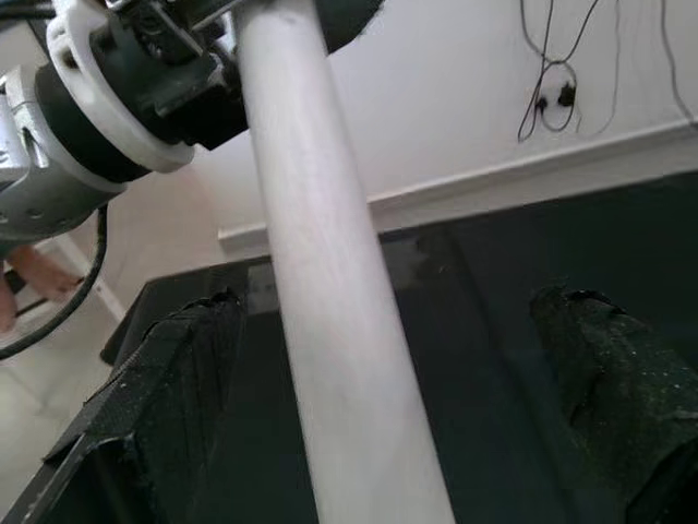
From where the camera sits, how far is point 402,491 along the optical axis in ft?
0.327

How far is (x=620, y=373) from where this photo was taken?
0.070 m

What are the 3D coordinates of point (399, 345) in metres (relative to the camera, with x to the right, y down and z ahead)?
(0.014, 0.024, 0.120)

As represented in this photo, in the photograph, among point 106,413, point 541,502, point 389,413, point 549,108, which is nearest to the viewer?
point 106,413

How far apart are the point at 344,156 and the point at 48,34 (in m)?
0.109

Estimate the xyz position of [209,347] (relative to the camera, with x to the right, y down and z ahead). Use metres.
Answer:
(-0.026, 0.018, 0.084)

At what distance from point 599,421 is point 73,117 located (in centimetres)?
16.7

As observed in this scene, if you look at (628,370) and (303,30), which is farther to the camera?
(303,30)

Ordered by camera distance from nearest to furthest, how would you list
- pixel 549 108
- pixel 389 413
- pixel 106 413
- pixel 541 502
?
pixel 106 413
pixel 389 413
pixel 541 502
pixel 549 108

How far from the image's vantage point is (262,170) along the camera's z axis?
13.8 cm

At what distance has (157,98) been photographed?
0.460 feet

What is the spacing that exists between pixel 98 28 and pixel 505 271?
1.006 feet

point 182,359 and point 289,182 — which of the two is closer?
point 182,359

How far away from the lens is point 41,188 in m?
0.161

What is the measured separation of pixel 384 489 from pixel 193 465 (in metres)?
0.048

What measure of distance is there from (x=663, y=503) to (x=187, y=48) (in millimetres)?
150

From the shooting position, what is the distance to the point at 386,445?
0.104 meters

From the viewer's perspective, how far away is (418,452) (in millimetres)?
106

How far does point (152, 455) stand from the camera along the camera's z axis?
6.2 centimetres

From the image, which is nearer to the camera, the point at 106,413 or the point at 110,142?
the point at 106,413

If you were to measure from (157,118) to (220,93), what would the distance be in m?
0.023

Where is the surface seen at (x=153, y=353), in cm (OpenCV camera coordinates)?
(-3.2, 1.6, 7.4)

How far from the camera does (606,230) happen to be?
361 millimetres
